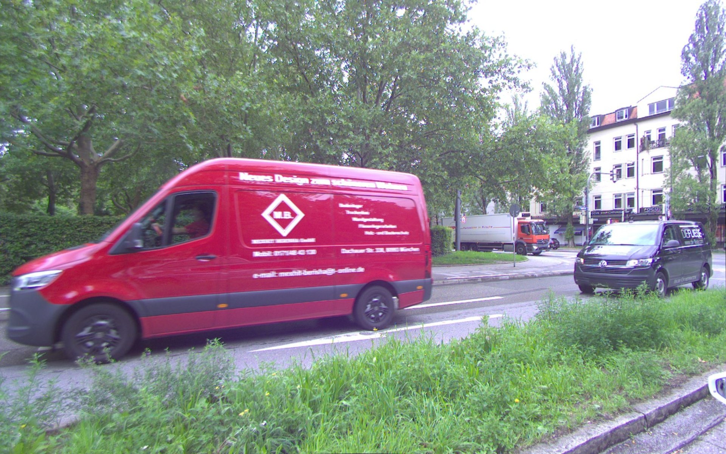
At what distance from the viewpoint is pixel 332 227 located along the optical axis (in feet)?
18.7

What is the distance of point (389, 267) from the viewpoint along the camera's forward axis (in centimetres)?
608

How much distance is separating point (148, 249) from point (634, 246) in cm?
1085

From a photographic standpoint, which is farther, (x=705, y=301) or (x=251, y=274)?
(x=705, y=301)

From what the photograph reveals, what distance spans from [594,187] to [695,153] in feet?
42.4

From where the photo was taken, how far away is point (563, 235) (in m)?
56.6

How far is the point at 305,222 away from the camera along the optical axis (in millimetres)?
5488

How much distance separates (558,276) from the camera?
46.0 feet

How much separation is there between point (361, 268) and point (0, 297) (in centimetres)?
799

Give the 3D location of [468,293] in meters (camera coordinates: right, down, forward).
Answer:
(2.71, 1.60, 9.83)

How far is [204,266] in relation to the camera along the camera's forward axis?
15.7 ft

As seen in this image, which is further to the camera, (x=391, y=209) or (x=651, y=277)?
(x=651, y=277)

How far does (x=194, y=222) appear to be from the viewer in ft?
15.6

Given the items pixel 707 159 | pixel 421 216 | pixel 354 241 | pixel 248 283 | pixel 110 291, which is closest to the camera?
pixel 110 291

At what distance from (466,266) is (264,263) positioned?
12405 millimetres

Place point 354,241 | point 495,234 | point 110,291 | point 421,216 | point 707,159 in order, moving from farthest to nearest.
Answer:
point 707,159
point 495,234
point 421,216
point 354,241
point 110,291

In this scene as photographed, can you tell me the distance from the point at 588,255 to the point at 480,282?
10.4 ft

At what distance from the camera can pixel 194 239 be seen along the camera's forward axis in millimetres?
4715

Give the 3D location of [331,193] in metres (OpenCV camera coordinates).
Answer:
(-0.53, -0.53, 5.75)

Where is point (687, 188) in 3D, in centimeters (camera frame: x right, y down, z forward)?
(3500, -434, 4047)

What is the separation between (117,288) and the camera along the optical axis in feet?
14.4

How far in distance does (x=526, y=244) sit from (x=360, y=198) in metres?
29.7

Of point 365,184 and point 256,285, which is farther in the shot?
point 365,184
